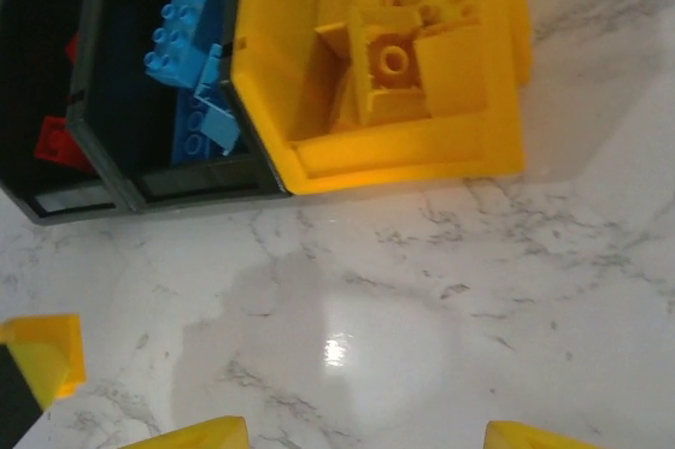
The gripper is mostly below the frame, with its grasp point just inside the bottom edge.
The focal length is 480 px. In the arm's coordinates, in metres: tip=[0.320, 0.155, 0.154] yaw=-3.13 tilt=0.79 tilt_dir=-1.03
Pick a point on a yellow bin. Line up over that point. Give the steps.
Yellow bin: pixel (379, 75)
Going straight down, the gripper lands at: (509, 402)
Offset right in the image ≈ -0.041 m
Offset up in the image ≈ 0.151 m
Image right, in the arm's axes = (cos(yaw), sin(yaw)) = (cos(-3.13), sin(-3.13)) = (-1.000, -0.012)
Image up, in the arm's axes = (-sin(yaw), cos(yaw)) = (0.012, -1.000)
Move = offset right * image right + offset up * image up = -0.041 * (-1.000, -0.012) + 0.151 * (0.012, -1.000) = (0.043, -0.151) m
Target = tip + move = (0.320, 0.155) + (0.043, -0.151) = (0.363, 0.004) m
Length of the move = sqrt(0.043^2 + (-0.151)^2) = 0.157 m
Already lined up (within 0.02 m)? 0.157 >= 0.02, so no
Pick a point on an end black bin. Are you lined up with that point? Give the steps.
End black bin: pixel (28, 76)
Going straight down, the gripper lands at: (509, 402)
Offset right in the image ≈ -0.322 m
Offset up in the image ≈ 0.228 m
Image right, in the arm's axes = (cos(yaw), sin(yaw)) = (cos(-3.13), sin(-3.13)) = (-1.000, -0.012)
Image up, in the arm's axes = (-sin(yaw), cos(yaw)) = (0.012, -1.000)
Move = offset right * image right + offset up * image up = -0.322 * (-1.000, -0.012) + 0.228 * (0.012, -1.000) = (0.325, -0.224) m
Target = tip + move = (0.320, 0.155) + (0.325, -0.224) = (0.645, -0.069) m
Length of the move = sqrt(0.325^2 + (-0.224)^2) = 0.395 m
Lined up (within 0.02 m)? 0.395 >= 0.02, so no
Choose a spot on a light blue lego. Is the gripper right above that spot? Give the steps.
Light blue lego: pixel (221, 126)
Going straight down, the gripper lands at: (509, 402)
Offset right in the image ≈ -0.144 m
Offset up in the image ≈ 0.152 m
Image right, in the arm's axes = (cos(yaw), sin(yaw)) = (cos(-3.13), sin(-3.13)) = (-1.000, -0.012)
Image up, in the arm's axes = (-sin(yaw), cos(yaw)) = (0.012, -1.000)
Move = offset right * image right + offset up * image up = -0.144 * (-1.000, -0.012) + 0.152 * (0.012, -1.000) = (0.146, -0.150) m
Target = tip + move = (0.320, 0.155) + (0.146, -0.150) = (0.466, 0.005) m
Length of the move = sqrt(0.146^2 + (-0.150)^2) = 0.209 m
Lined up (within 0.02 m)? 0.209 >= 0.02, so no
